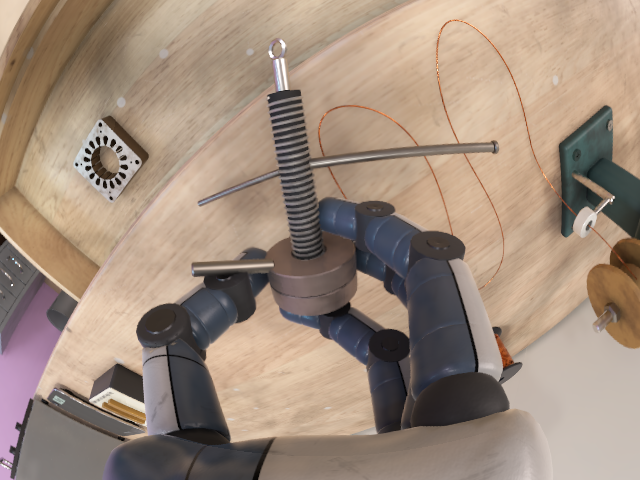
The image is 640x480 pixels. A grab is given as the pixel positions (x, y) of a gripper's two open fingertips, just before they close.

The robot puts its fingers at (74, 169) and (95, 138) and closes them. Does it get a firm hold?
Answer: No

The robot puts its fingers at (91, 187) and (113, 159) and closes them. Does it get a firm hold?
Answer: Yes

